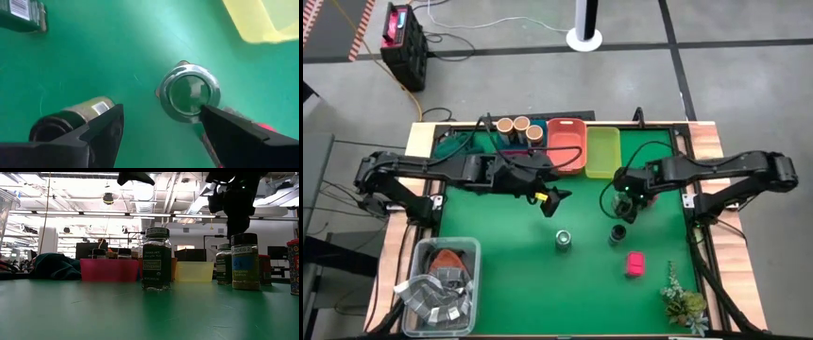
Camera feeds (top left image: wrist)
depth to the green-topped jar at [189, 92] ... 10.9 centimeters
Wrist-cam up/down from the tool axis toward the green-topped jar at [189, 92] ... up
the green-topped jar at [189, 92] lateral side relative to the gripper ... right
